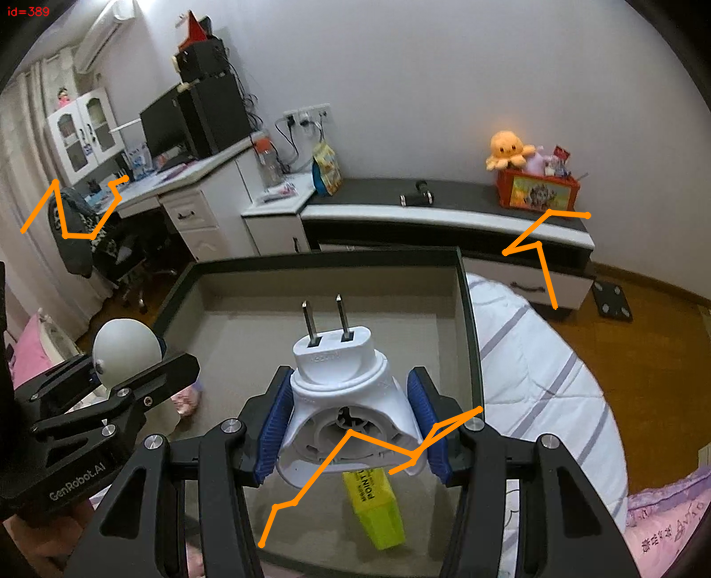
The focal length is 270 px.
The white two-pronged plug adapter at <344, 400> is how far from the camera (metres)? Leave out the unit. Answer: 0.086
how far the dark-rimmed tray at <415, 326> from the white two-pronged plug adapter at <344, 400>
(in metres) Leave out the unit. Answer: 0.161
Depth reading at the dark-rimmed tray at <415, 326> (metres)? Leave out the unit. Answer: 0.235
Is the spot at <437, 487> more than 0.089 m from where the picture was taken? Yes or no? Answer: Yes.
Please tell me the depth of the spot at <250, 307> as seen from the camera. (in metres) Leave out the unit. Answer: 0.285
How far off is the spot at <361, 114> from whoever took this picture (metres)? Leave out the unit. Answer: 0.990
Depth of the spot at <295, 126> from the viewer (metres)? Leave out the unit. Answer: 1.097
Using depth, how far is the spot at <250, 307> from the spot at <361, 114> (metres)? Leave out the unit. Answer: 1.103
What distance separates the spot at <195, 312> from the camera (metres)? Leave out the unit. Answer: 0.278
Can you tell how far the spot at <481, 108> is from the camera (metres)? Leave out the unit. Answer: 0.800
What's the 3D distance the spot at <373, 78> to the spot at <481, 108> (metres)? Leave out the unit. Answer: 0.457
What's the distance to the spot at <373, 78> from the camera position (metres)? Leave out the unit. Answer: 0.846
